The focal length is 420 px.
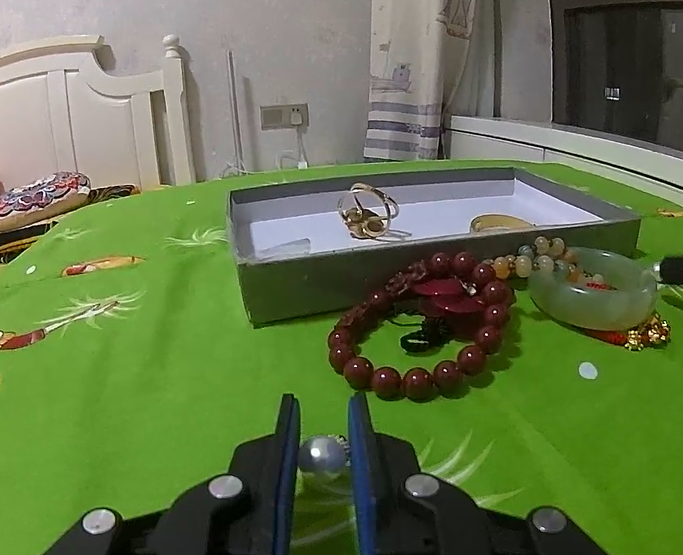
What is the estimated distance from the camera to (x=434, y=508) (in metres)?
0.066

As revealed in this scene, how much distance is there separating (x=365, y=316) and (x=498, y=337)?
0.062 meters

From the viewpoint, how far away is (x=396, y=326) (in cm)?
19.7

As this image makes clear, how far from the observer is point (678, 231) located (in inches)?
12.98

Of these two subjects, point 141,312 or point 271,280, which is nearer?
point 271,280

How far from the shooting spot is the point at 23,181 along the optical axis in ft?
3.969

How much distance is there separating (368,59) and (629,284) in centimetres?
147.3

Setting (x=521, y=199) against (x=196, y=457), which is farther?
(x=521, y=199)

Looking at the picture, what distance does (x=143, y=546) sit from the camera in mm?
56

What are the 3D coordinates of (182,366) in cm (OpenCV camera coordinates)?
(-7.1, 3.9, 17.2)

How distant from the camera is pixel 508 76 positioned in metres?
1.064

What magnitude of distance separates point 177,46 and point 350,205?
1.271 metres

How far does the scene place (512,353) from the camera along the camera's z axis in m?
0.173

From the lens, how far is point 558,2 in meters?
0.950

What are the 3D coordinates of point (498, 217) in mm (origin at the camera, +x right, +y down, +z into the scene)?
(121, -48, 305)

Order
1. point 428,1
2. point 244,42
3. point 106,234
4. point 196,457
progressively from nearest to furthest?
point 196,457 → point 106,234 → point 428,1 → point 244,42

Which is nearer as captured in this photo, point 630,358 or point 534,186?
point 630,358

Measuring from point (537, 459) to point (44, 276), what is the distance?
1.158 feet

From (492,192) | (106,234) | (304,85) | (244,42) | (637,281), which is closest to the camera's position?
(637,281)

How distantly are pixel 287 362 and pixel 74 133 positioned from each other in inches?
59.42

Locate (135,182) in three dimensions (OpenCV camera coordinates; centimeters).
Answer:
(-74.1, -35.6, 135.0)

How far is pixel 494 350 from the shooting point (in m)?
0.157

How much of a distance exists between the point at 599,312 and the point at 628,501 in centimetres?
10.0
